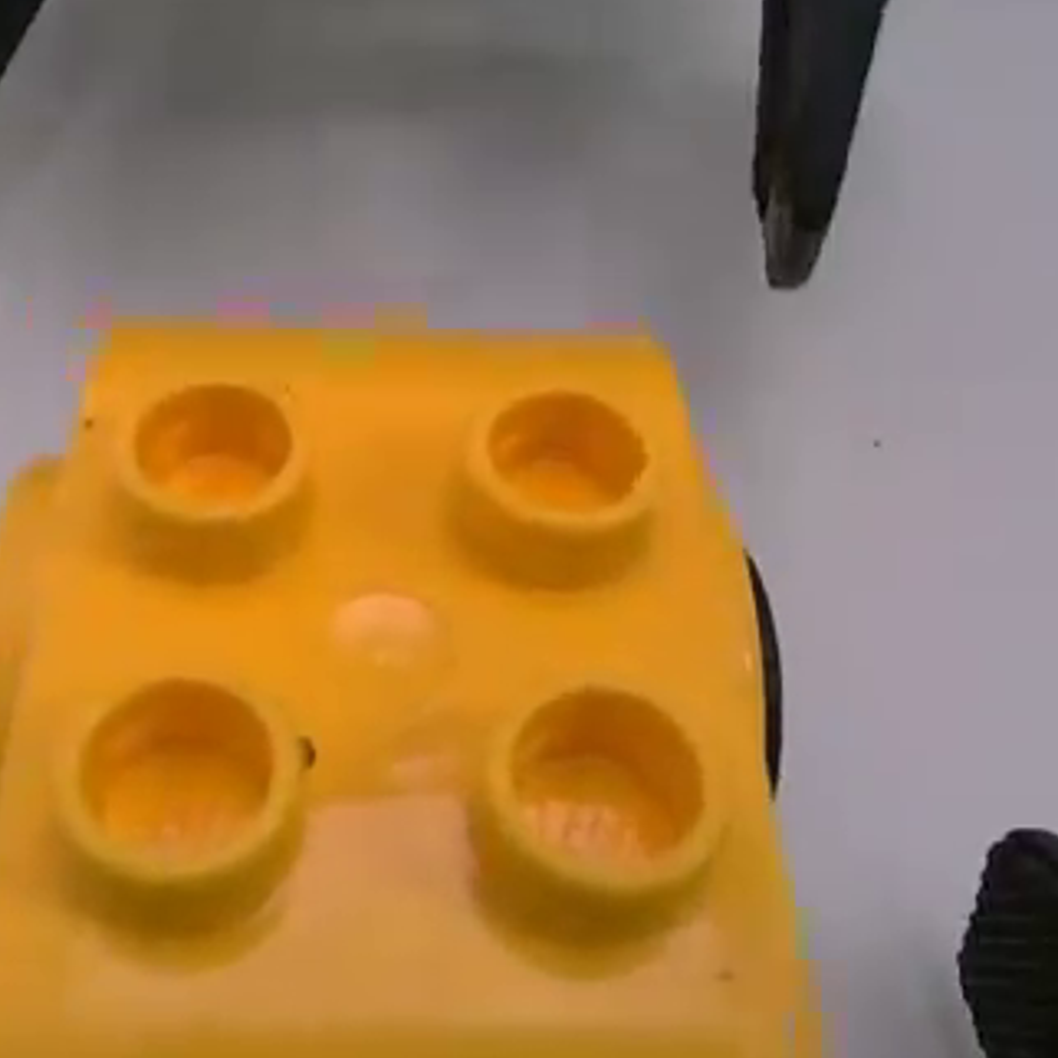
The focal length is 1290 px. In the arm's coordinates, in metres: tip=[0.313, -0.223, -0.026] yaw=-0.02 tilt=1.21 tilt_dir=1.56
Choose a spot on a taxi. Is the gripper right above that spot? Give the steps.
Taxi: pixel (372, 632)
Spot straight below the gripper: (356, 911)
Gap right in the picture ≈ 0.002 m
Gap up in the picture ≈ 0.005 m
Picture right, in the arm's axes = (cos(yaw), sin(yaw)) = (cos(-0.02), sin(-0.02)) = (1.000, -0.020)
Picture up, in the arm's axes = (-sin(yaw), cos(yaw)) = (0.020, 1.000)
Move = gap right × picture right + gap up × picture up = 0.002 × (1.000, -0.020) + 0.005 × (0.020, 1.000) = (0.002, 0.005) m
New position = tip + move = (0.313, -0.223) + (0.002, 0.005) = (0.315, -0.218) m
Distance to move = √(0.002² + 0.005²) = 0.005 m
Lined up (within 0.02 m)? 0.005 < 0.02, so yes
